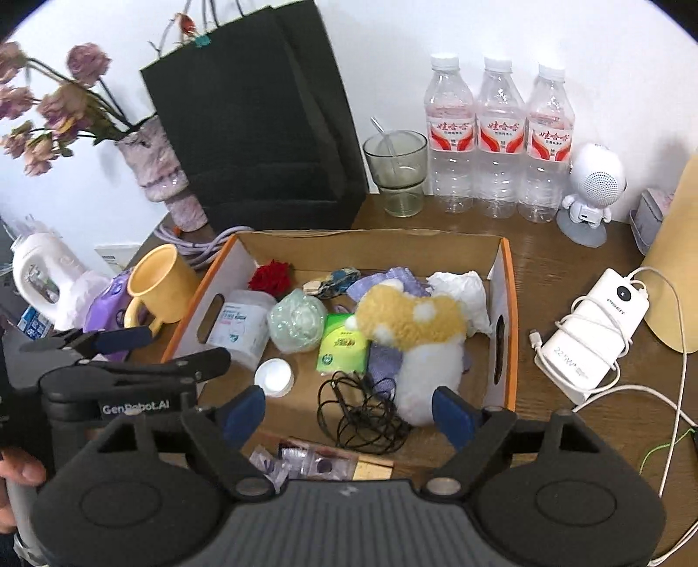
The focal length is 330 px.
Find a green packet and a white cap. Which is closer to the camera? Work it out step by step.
Green packet: at (343, 347), depth ≈ 32.1 cm
White cap: at (442, 62), depth ≈ 27.1 cm
Compare the depths: 27.1 < 32.1
Answer: white cap
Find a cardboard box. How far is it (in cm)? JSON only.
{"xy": [313, 253], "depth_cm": 39.5}
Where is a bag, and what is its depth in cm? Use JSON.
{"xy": [253, 107], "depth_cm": 31.6}
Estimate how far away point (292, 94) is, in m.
0.288
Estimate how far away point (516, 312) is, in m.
0.248
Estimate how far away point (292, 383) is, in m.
0.329
